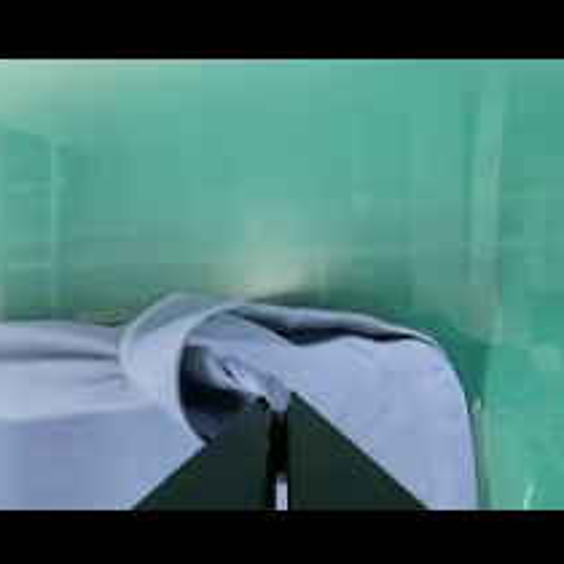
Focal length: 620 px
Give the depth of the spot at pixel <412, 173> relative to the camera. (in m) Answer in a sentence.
The spot at pixel <412, 173> has a depth from the camera of 0.354 m.

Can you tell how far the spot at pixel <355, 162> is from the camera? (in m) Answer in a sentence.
The z-distance from the camera to the spot at pixel <355, 162> is 0.365 m.

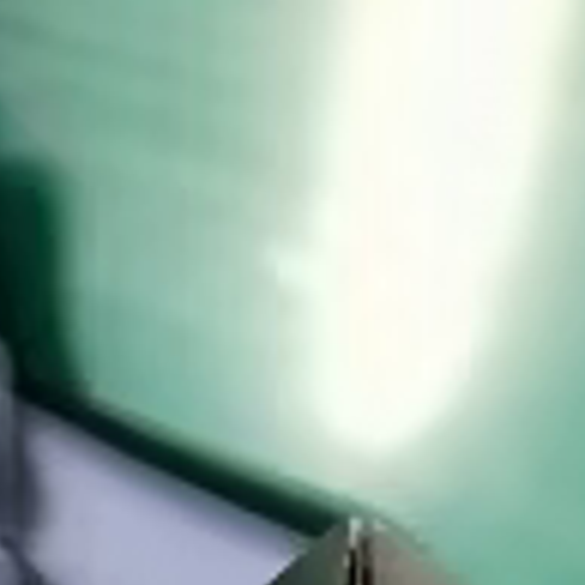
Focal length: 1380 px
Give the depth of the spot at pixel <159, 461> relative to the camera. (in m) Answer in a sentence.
The spot at pixel <159, 461> has a depth from the camera of 0.323 m.

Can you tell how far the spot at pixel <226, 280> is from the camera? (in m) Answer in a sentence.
The z-distance from the camera to the spot at pixel <226, 280> is 0.307 m.

